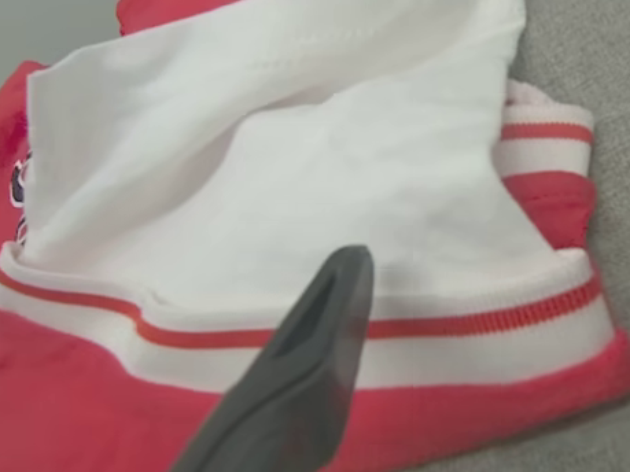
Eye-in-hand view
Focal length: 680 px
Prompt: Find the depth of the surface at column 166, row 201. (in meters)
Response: 0.166

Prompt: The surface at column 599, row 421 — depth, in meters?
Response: 0.108

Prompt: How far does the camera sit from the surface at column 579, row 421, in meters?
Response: 0.110

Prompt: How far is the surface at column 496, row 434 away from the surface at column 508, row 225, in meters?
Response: 0.036

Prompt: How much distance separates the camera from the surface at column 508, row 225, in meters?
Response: 0.107

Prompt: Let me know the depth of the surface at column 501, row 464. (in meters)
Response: 0.117

